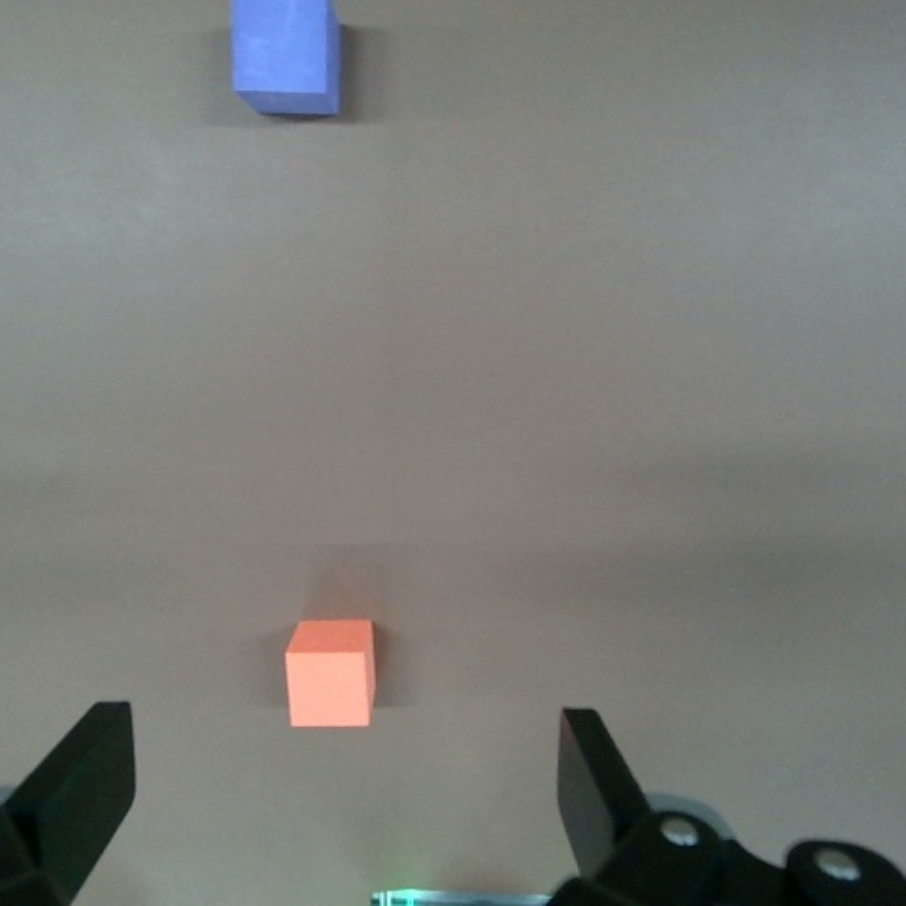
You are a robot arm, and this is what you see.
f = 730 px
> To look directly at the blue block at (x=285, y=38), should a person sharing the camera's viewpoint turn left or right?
left
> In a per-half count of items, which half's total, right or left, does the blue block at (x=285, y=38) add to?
left
